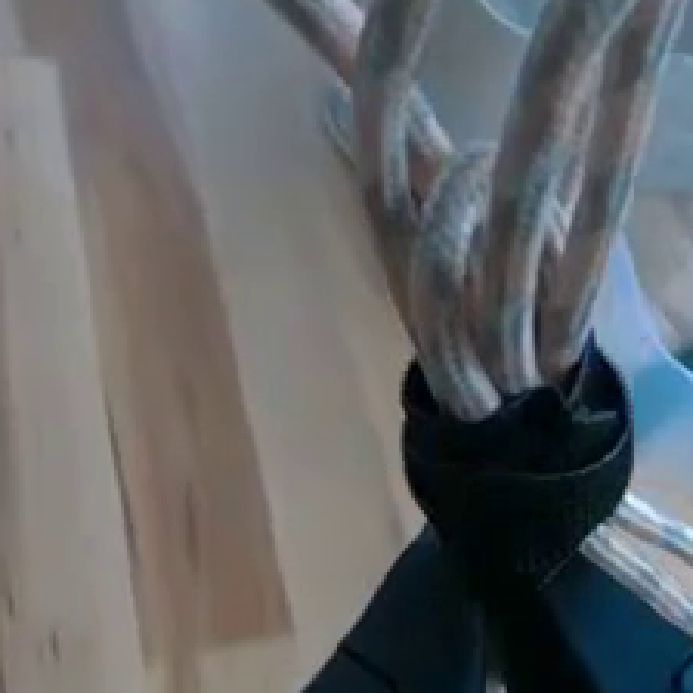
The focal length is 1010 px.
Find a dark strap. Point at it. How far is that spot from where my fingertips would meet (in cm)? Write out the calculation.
Where the fingertips would meet: pixel (503, 557), depth ~ 10.9 cm
Dark strap: pixel (521, 474), depth ~ 8.8 cm
Forward = object depth - fingertip depth = 8.8 - 10.9 = -2.1 cm
Right of the fingertips ~ 0.0 cm
Down from the fingertips ~ -1.1 cm
Straight-line distance = sqrt(forward**2 + right**2 + down**2) = sqrt((-2.1)**2 + 0.0**2 + (-1.1)**2) = 2.4 cm
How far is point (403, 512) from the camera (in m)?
0.327
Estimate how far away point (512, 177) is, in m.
0.083
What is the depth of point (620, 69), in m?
0.083
